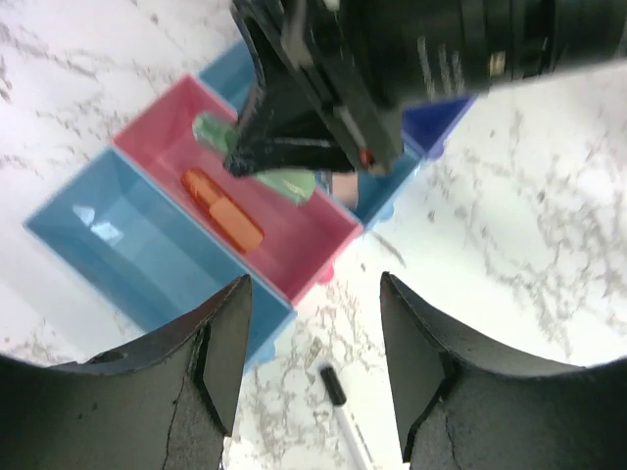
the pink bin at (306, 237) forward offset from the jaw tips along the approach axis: 5.2 inches
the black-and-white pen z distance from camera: 12.3 inches
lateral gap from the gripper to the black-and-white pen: Right: 1.0 inches
